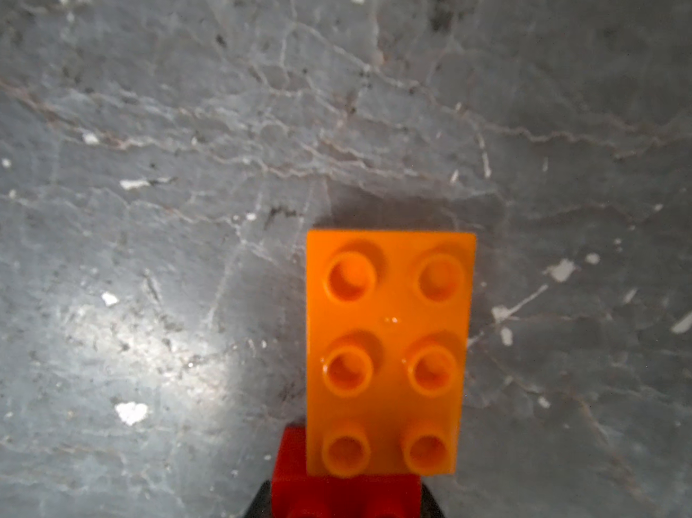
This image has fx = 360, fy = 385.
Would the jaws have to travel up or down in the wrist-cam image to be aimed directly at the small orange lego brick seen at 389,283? up
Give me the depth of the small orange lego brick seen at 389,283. roughly 6.6 cm
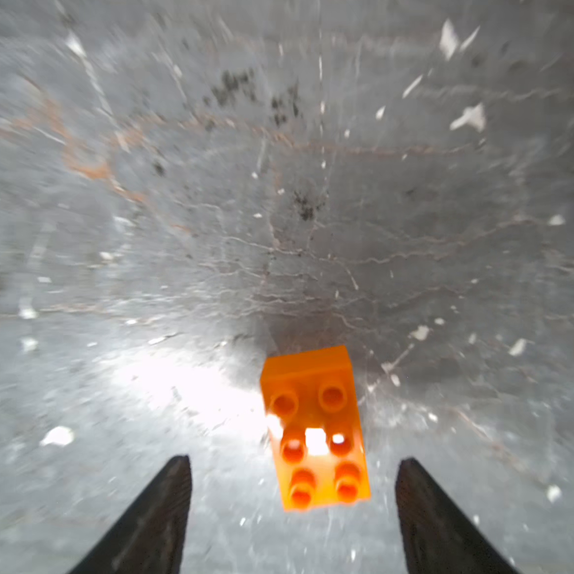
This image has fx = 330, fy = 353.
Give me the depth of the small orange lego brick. roughly 11.3 cm
